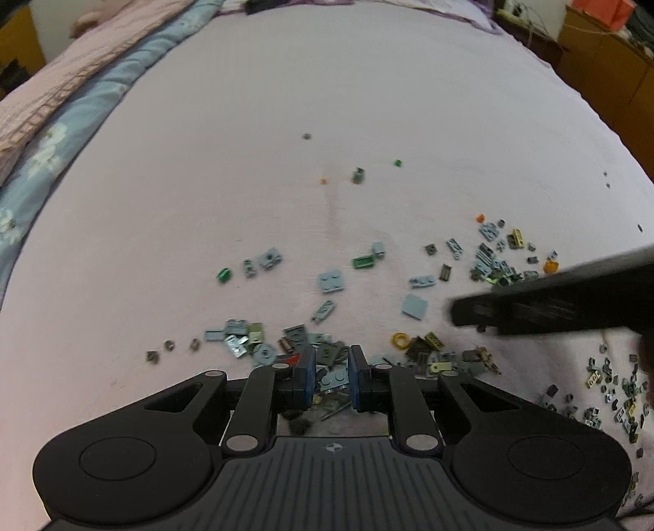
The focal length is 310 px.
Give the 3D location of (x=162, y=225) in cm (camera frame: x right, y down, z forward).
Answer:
(-17.1, -5.3, 26.6)

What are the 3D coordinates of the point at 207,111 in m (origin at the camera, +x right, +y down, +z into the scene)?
(-0.189, -0.250, 0.376)

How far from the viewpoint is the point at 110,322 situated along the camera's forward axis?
214mm

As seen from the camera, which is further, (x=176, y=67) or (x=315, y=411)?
(x=176, y=67)

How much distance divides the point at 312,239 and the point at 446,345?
0.465ft

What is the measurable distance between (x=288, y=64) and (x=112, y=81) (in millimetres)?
388

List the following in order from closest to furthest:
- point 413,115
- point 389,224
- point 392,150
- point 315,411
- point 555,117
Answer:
point 315,411 → point 389,224 → point 392,150 → point 413,115 → point 555,117

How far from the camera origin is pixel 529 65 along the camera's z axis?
66.7 centimetres

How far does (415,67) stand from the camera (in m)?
0.484

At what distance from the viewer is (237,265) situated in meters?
0.246

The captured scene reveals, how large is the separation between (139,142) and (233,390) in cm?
43.1

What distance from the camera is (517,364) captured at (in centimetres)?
21.3

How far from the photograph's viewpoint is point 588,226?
303mm

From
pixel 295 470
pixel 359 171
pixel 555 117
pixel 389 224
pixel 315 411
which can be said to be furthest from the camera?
pixel 555 117

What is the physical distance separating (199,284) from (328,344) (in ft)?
0.383

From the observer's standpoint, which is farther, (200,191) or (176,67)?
(176,67)

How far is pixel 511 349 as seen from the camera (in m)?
0.220

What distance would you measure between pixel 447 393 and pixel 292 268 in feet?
0.593

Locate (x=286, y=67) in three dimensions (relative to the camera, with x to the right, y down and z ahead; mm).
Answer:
(-88, -388, 454)

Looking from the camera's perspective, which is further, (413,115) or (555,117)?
(555,117)

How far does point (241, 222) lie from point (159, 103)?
37.0 cm

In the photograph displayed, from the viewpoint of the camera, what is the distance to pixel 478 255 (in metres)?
0.260

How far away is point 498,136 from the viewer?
1.228 feet
